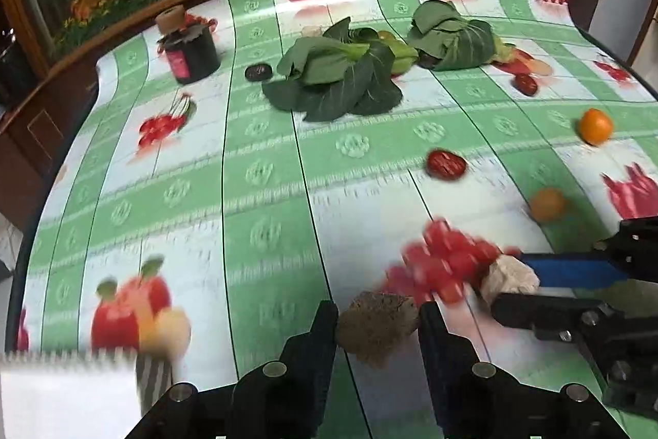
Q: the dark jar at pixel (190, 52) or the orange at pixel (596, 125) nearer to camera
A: orange
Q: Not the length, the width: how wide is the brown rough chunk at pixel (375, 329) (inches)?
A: 1.2
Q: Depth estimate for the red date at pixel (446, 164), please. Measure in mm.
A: 193
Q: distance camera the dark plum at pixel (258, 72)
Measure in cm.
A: 26.0
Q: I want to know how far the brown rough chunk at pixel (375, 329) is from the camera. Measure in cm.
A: 11.0
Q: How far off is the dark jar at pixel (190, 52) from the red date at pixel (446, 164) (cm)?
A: 28.9
